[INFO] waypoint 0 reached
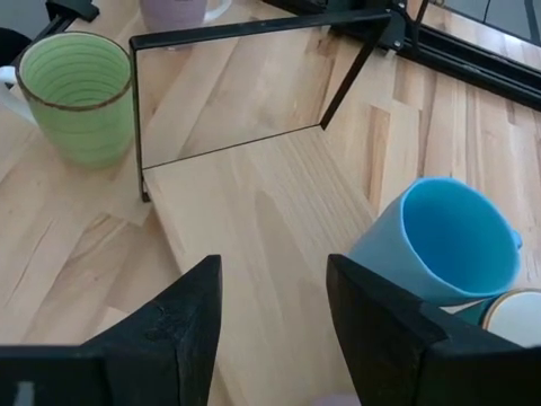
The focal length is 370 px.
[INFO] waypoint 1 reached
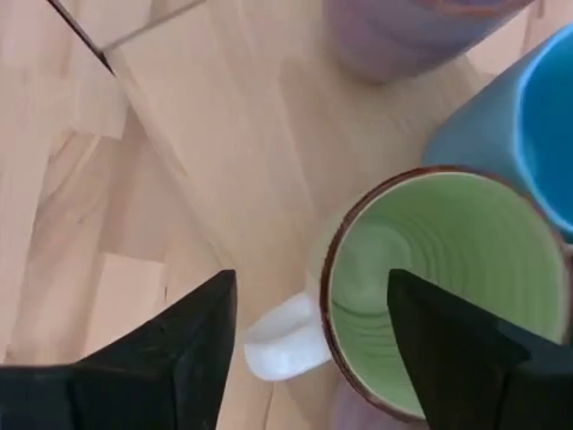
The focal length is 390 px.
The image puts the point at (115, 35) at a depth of 0.266 m.
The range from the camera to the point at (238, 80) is 0.228 m.
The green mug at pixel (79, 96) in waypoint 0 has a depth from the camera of 0.325 m.
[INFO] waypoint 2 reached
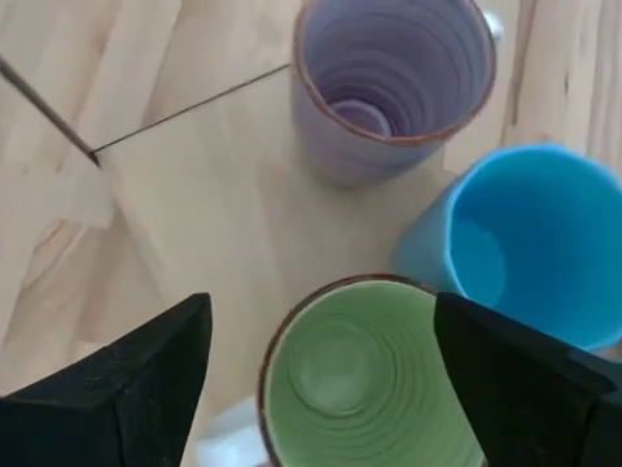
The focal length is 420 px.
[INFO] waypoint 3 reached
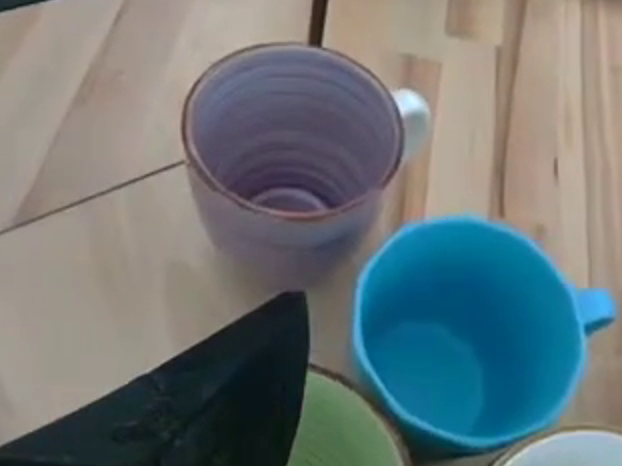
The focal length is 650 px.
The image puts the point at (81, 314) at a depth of 0.329 m.
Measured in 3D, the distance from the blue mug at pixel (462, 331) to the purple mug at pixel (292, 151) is 0.124 m.
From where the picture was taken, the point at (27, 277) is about 0.336 m away.
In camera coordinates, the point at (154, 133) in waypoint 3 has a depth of 0.430 m.
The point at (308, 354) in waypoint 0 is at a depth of 0.285 m.
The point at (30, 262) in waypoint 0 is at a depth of 0.298 m.
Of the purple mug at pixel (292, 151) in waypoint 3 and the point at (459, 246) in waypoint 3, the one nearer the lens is the point at (459, 246) in waypoint 3.
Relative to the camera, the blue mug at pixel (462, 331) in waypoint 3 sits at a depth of 0.318 m.
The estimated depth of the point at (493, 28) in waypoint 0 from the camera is 0.690 m.
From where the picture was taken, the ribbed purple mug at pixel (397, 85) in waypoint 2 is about 0.248 m away.
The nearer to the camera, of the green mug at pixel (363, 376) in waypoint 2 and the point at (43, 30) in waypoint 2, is the green mug at pixel (363, 376) in waypoint 2.
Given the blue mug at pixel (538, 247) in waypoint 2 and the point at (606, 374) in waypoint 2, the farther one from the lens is the blue mug at pixel (538, 247) in waypoint 2.
